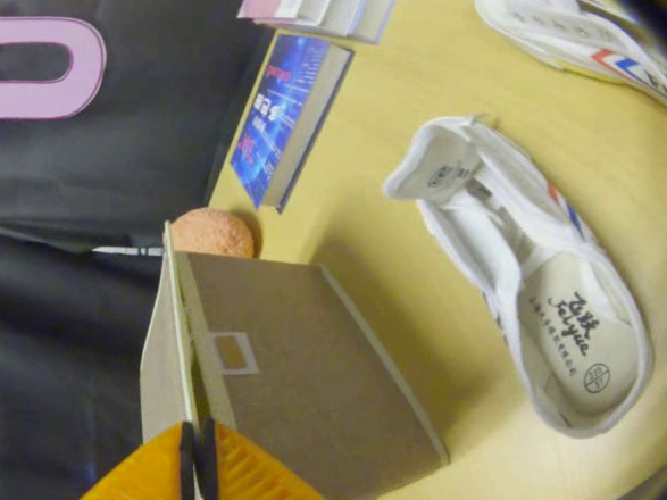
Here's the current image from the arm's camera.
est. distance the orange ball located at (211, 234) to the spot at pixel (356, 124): 281 millimeters
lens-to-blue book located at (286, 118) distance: 461 millimeters
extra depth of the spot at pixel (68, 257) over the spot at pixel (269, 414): 559 millimeters
